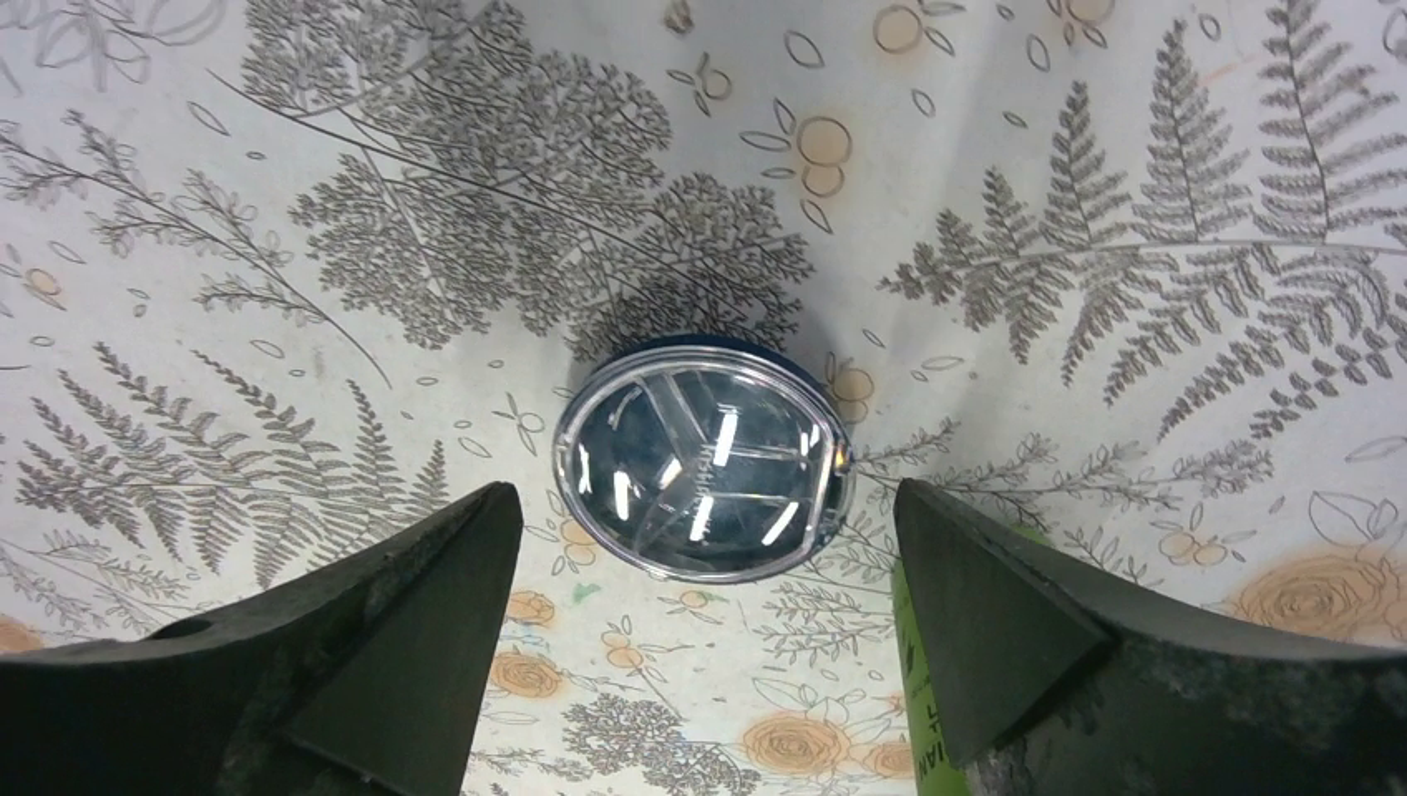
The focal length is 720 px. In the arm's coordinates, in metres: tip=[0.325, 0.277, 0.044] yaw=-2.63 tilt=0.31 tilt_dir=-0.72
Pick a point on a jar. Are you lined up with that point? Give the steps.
Jar: at (701, 460)
Spot straight below the gripper: (719, 418)
Offset right in the image: about -0.005 m
Offset up in the image: about -0.012 m
Image right, in the arm's axes = (cos(yaw), sin(yaw)) = (cos(-2.63), sin(-2.63)) = (-0.872, -0.490)
Image up, in the arm's axes = (-sin(yaw), cos(yaw)) = (0.490, -0.872)
Move = offset right * image right + offset up * image up = -0.005 * (-0.872, -0.490) + (-0.012) * (0.490, -0.872) = (-0.002, 0.013) m
Goal = tip + move = (0.325, 0.277) + (-0.002, 0.013) = (0.323, 0.290) m
Distance to move = sqrt((-0.002)^2 + 0.013^2) = 0.013 m
Lined up (within 0.02 m)? 0.013 < 0.02, so yes
